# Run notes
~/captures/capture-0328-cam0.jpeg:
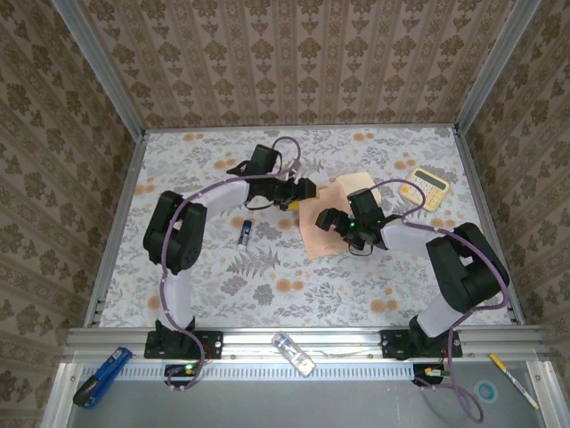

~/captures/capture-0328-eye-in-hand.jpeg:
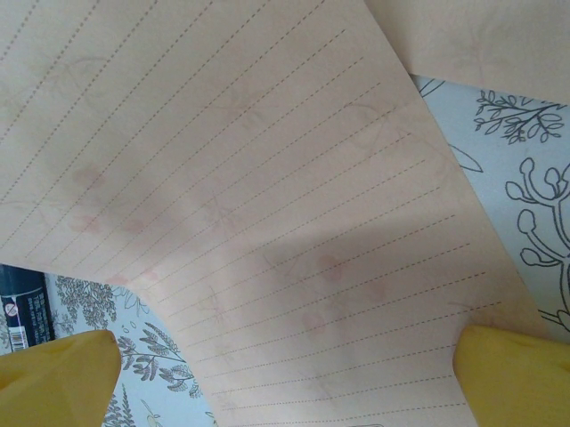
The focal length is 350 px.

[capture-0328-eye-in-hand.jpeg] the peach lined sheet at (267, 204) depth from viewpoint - 0.118 m
